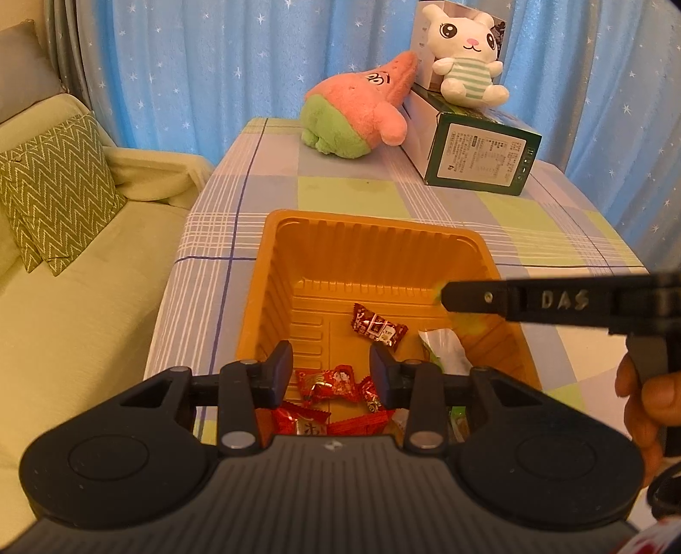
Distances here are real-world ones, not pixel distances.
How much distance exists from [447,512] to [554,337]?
1.161 feet

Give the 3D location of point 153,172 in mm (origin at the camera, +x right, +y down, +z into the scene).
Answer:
(-597, -333, 863)

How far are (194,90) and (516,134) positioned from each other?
919 millimetres

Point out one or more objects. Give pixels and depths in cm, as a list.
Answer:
- green box (479, 159): 46.0 cm
- checked tablecloth (341, 196): 43.4 cm
- dark red packet (378, 330): 27.6 cm
- white bunny (468, 54): 37.2 cm
- pink plush (358, 114): 45.2 cm
- orange tray (273, 273): 24.7 cm

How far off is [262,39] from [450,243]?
746 millimetres

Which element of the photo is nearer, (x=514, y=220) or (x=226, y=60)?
(x=514, y=220)

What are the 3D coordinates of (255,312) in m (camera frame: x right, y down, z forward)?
(-0.057, 0.024, 0.212)

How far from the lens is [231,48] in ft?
2.28

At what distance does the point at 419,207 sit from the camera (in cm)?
43.5

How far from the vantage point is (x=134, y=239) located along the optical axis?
80.0cm

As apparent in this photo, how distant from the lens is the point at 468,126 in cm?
41.9

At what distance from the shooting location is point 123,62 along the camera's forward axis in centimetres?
71.5

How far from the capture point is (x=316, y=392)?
22.7 centimetres

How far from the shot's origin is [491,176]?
0.48 meters

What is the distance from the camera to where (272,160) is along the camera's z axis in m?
0.49

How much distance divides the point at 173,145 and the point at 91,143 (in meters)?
0.33

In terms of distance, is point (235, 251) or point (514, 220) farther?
point (514, 220)
